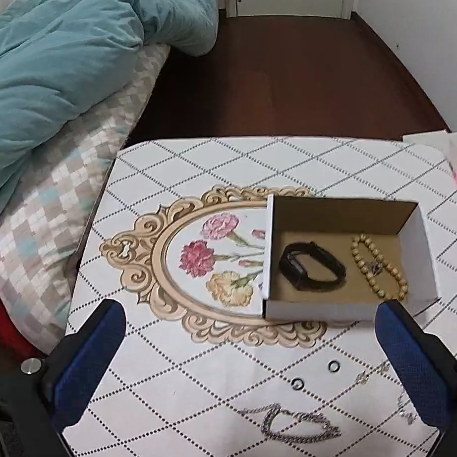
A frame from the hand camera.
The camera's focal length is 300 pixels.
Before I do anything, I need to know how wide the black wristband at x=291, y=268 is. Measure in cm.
7.3

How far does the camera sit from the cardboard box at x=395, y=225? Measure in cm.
35.3

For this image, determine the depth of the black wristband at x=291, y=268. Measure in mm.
327

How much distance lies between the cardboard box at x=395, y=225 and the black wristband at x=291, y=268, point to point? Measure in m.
0.149

